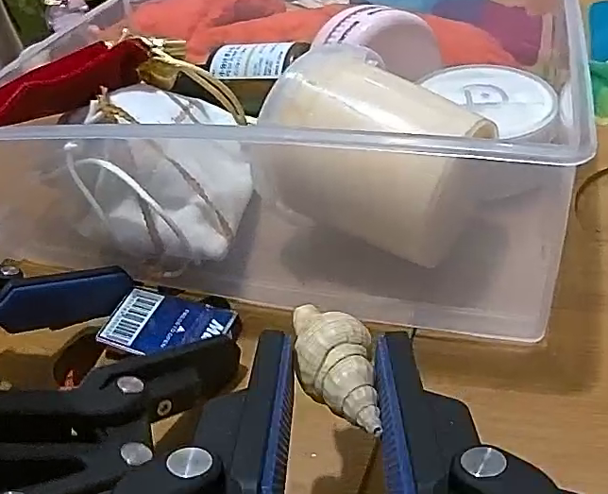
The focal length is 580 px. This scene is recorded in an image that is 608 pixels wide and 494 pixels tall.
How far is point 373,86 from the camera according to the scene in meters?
0.183

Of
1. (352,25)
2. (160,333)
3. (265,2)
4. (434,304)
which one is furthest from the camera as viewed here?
(265,2)

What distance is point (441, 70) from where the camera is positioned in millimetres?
250

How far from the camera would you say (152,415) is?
14.7cm

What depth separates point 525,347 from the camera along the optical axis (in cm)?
17.3

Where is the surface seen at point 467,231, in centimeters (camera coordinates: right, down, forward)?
(4.2, -0.4, 14.7)

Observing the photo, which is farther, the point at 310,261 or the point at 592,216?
the point at 592,216

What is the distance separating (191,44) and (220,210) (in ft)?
0.586

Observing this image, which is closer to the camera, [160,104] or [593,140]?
[593,140]

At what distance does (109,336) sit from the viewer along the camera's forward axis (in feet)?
0.643

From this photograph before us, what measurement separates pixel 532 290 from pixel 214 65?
199mm

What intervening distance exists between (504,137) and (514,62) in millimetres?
78

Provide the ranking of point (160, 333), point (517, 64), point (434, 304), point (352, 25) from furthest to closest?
point (517, 64) > point (352, 25) > point (160, 333) > point (434, 304)

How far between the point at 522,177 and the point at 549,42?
156 millimetres

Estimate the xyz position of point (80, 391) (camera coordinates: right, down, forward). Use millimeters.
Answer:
(-55, 36, 133)

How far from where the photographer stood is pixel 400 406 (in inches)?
3.68

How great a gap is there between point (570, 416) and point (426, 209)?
7.5 centimetres

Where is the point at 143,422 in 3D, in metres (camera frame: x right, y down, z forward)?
(-0.039, 0.043, 0.135)

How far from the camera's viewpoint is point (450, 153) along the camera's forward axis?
130 mm

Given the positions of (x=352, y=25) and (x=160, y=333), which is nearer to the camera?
(x=160, y=333)

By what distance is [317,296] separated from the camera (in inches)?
7.40

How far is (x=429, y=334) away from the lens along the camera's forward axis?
0.183m

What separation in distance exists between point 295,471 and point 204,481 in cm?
8.8
